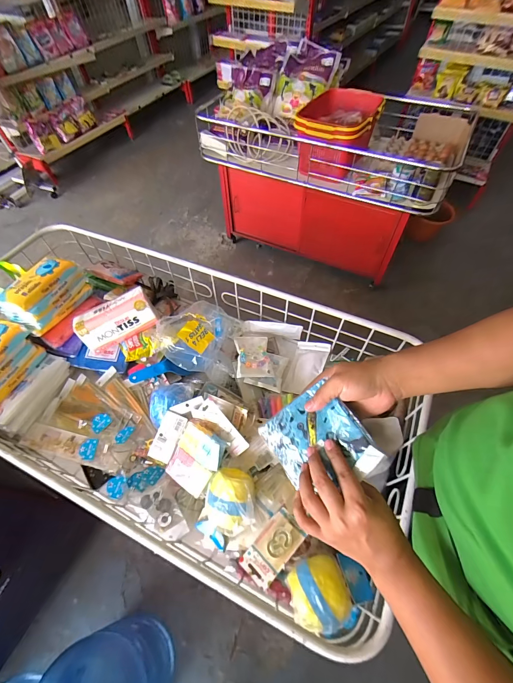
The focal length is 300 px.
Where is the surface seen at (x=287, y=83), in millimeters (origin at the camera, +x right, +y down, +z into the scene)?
(160, -1349, 1570)

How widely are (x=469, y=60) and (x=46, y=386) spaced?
9.372 feet

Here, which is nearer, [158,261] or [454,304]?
[158,261]

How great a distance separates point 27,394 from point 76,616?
87.7cm

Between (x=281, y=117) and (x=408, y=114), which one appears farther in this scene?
(x=408, y=114)

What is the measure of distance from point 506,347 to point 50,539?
1454mm

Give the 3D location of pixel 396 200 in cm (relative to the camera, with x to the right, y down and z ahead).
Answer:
(61.1, -61.8, 131.9)

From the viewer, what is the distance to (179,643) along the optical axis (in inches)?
39.88

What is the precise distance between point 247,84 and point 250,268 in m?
0.984

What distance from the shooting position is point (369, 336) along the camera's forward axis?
0.771 meters

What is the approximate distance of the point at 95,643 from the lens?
750mm

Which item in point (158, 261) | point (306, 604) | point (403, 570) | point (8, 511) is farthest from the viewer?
point (8, 511)

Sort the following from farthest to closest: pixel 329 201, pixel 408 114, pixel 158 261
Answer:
pixel 408 114 → pixel 329 201 → pixel 158 261

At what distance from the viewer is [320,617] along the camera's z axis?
0.499 m

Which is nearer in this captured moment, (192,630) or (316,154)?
(192,630)

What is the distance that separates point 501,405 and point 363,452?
0.155m

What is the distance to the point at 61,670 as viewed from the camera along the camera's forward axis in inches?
27.91

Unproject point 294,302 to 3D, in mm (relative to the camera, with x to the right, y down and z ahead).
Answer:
(100, -102, 786)

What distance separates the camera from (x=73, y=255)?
108.4cm

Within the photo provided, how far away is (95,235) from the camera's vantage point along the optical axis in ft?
3.136

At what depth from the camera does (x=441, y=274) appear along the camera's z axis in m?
2.016

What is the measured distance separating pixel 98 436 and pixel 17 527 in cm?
64.3

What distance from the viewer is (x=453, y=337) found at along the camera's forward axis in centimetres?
38.2
